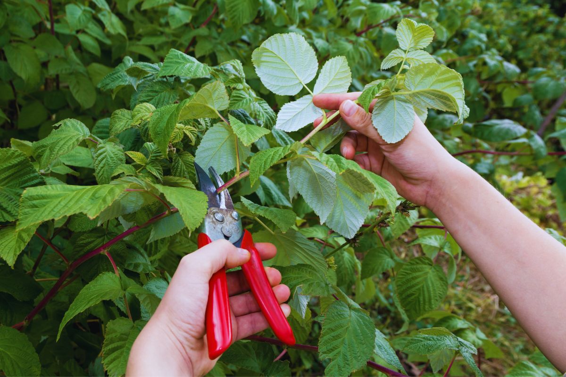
physical length of the red shear handle at <217, 309>: 4 inches.
breadth of the pruning shears at <252, 270>: 2 inches.
